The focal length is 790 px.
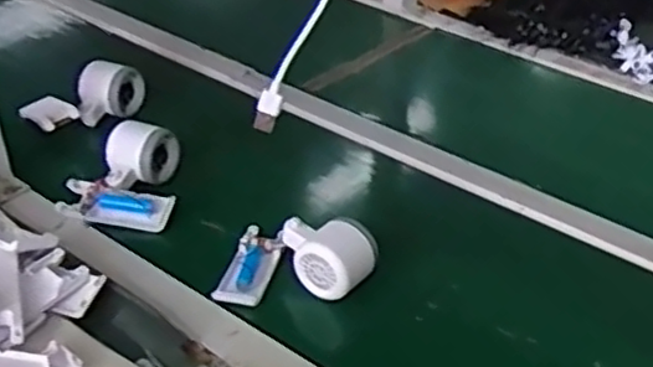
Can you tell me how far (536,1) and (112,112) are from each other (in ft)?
2.19

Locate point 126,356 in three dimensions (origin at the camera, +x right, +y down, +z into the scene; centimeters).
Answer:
(-15.6, 13.6, 63.3)

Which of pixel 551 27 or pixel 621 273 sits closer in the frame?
pixel 621 273

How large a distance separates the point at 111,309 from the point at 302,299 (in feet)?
0.55

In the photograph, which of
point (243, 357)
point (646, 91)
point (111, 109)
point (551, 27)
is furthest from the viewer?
point (551, 27)

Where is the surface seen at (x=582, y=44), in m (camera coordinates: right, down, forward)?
(0.373, -0.204, 1.135)

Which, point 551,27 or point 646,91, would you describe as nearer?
point 646,91

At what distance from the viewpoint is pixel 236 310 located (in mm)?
693

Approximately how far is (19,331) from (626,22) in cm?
95.6

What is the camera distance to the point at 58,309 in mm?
658

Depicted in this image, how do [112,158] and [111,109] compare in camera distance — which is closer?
[112,158]

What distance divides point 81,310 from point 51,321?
0.93 inches

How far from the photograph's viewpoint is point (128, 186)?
0.81 m

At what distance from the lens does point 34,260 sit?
2.224 feet

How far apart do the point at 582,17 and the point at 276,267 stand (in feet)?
2.34

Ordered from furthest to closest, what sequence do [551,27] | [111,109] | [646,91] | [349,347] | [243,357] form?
[551,27], [646,91], [111,109], [349,347], [243,357]

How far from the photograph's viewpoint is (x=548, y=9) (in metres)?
1.20

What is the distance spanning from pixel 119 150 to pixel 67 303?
0.20m

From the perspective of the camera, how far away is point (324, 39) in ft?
4.09

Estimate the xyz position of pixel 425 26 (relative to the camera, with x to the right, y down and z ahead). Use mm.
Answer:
(150, -238, 1202)

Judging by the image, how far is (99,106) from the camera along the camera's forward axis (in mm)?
915

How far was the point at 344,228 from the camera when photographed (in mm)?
687

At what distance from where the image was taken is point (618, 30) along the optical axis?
1.16 meters
